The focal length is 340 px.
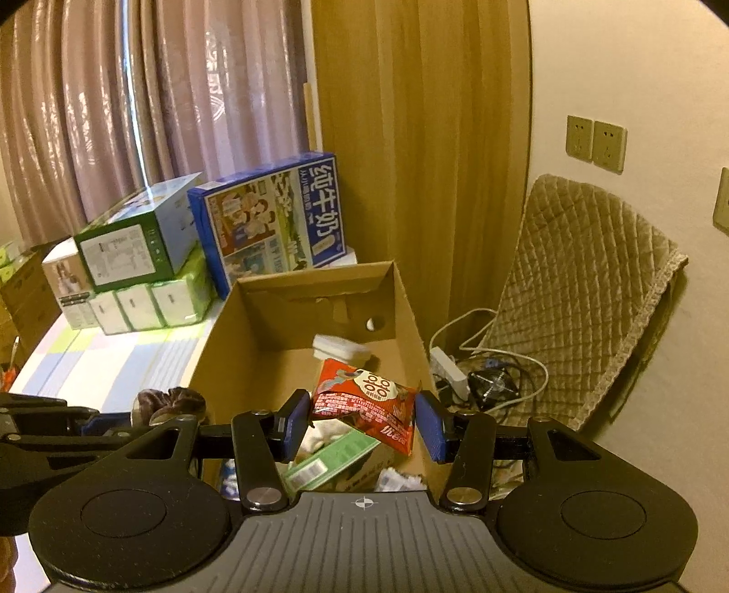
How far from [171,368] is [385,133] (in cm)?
61.4

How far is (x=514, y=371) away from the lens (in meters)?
0.790

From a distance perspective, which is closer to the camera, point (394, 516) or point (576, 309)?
point (394, 516)

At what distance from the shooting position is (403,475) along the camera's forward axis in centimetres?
29.5

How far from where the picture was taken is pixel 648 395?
17.98 inches

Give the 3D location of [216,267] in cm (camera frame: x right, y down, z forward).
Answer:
(-26.3, -8.7, 56.9)

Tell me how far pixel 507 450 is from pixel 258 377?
1.388 ft

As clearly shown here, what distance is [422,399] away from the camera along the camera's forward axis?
126 mm

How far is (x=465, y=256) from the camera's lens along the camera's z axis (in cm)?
86.6

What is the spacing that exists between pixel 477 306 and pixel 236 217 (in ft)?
2.357

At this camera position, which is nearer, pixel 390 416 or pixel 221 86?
pixel 390 416

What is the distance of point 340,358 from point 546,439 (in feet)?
1.165

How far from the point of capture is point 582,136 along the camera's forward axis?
51.8 centimetres

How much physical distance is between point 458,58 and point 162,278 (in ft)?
2.449

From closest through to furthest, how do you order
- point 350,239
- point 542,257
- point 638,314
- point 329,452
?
point 329,452, point 638,314, point 542,257, point 350,239

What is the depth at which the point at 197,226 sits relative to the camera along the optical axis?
21.78 inches

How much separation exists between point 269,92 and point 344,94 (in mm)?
887

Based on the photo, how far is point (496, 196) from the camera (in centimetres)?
77.9

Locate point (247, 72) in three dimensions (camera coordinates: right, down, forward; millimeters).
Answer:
(-505, -1056, 1144)

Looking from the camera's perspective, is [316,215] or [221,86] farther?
[221,86]

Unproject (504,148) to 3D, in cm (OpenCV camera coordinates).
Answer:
(34.1, -40.3, 70.8)

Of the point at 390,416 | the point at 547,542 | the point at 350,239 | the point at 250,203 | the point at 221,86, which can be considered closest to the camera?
the point at 547,542

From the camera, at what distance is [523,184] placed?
0.765 metres
